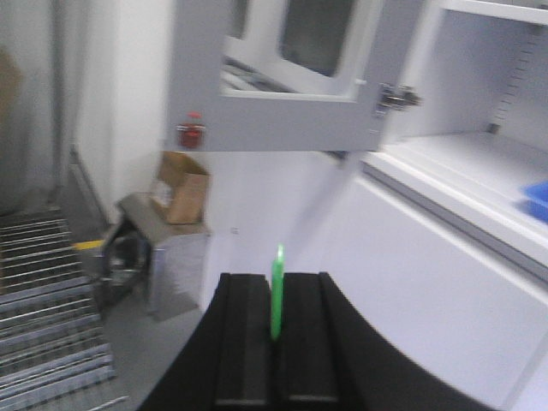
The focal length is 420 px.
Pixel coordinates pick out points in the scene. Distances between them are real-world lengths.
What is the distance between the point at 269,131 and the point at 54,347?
985mm

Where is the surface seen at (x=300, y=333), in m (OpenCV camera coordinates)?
(0.006, 0.031, 0.092)

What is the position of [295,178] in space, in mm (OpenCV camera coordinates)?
(57, -31, 1030)

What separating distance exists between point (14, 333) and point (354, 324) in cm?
143.2

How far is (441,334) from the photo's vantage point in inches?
28.13

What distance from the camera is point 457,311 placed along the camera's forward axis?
2.243ft

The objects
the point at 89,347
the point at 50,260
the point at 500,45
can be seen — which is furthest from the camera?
the point at 50,260

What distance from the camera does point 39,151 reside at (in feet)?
5.366

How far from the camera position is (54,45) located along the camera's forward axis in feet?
4.956

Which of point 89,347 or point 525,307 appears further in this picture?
point 89,347

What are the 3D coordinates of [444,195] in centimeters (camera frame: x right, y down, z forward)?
(28.2, 0.8, 69.4)

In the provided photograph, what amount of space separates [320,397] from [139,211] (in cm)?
153.1

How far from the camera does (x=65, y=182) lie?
1758mm

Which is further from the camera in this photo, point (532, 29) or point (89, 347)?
point (89, 347)

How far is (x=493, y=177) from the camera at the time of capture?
0.771m

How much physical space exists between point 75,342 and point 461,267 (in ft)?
3.664

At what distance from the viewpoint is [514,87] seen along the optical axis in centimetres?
101.2

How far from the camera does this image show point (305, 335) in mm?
92

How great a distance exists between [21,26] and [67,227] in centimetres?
72.1

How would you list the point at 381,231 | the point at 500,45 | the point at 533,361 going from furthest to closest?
the point at 500,45 > the point at 381,231 > the point at 533,361

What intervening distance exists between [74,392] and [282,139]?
40.76 inches

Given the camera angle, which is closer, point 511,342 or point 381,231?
point 511,342

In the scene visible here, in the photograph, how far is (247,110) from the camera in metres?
0.684
